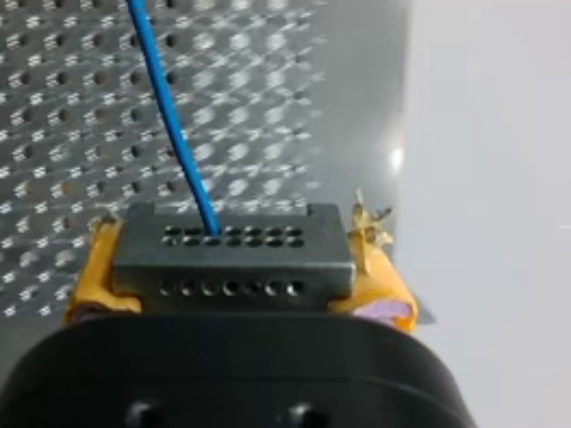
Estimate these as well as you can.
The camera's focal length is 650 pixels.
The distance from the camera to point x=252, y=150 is 385 mm.
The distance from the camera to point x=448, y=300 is 420 mm.
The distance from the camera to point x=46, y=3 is 362 mm.
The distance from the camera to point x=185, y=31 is 369 mm.
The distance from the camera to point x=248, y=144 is 384 mm.
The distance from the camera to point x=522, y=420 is 449 mm.
